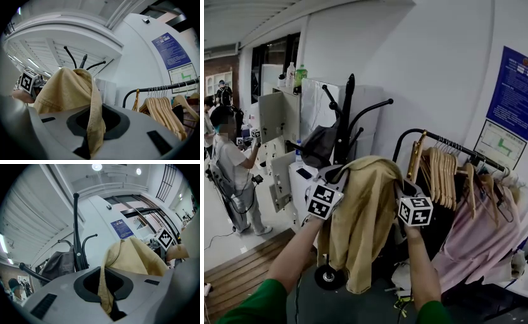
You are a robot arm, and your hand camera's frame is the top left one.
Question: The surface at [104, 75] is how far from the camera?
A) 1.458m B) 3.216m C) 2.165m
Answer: A)

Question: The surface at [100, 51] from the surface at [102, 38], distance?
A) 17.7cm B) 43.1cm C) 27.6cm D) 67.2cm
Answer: C)

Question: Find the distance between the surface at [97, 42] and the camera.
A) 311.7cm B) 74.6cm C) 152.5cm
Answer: B)

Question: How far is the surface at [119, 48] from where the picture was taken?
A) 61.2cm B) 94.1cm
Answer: B)

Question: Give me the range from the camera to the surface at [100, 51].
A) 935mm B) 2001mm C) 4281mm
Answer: A)

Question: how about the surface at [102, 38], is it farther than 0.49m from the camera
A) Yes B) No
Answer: A)

